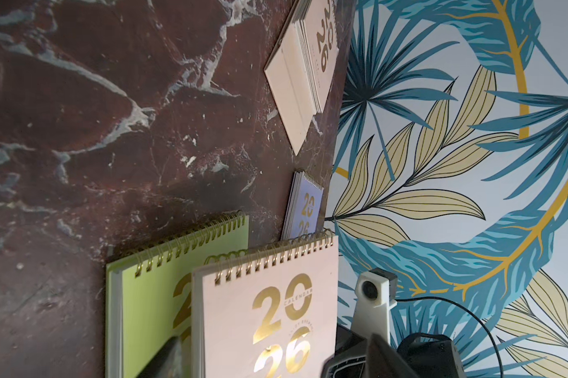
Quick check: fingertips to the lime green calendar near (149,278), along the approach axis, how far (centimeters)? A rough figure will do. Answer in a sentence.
To be level with the lime green calendar near (149,278), the gripper must still advance 7 cm.

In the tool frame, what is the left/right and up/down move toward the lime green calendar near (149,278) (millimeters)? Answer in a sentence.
Aligning the claw with the lime green calendar near (149,278) in gripper coordinates takes 81 mm left and 42 mm down.

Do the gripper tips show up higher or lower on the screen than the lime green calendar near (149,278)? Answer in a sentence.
In the photo, the gripper tips appear lower than the lime green calendar near (149,278).

